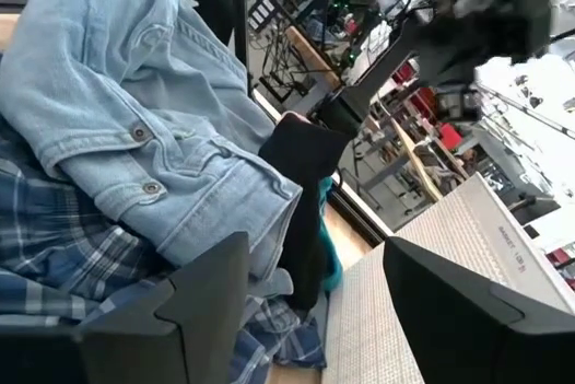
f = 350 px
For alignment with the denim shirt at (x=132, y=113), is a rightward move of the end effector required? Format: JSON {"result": false}
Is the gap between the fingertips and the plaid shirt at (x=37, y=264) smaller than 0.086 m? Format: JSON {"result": false}
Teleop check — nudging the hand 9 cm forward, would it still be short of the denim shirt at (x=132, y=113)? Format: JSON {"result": true}
